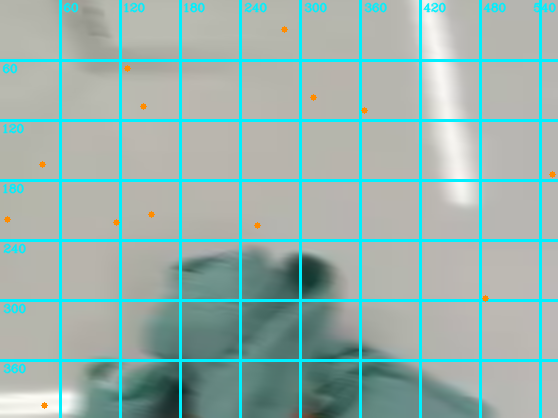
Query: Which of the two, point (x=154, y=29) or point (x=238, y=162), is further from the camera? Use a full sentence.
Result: As for point (x=154, y=29) and point (x=238, y=162), the farther away is point (x=154, y=29).
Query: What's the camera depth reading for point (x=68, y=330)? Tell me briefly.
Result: Point (x=68, y=330) appears at a camera distance of 0.214 metres.
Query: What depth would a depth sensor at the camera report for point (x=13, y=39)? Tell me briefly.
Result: The camera depth at point (x=13, y=39) is 0.296 metres.
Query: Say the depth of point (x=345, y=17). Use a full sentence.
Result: In this image, the depth of point (x=345, y=17) is roughly 0.314 metres.
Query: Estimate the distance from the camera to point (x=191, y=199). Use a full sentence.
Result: The estimated depth of point (x=191, y=199) from the camera is 0.251 metres.
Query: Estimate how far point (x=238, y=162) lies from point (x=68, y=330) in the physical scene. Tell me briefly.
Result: The straight-line distance between point (x=68, y=330) and point (x=238, y=162) is 0.119 metres.
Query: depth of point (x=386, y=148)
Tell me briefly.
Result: From the lens, point (x=386, y=148) is about 0.272 metres away.
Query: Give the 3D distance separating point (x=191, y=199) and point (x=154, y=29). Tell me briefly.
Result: The estimated distance from point (x=154, y=29) to point (x=191, y=199) is 0.110 metres.
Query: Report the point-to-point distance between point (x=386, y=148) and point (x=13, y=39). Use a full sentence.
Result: Point (x=13, y=39) lies at a distance from point (x=386, y=148) of about 0.215 metres.
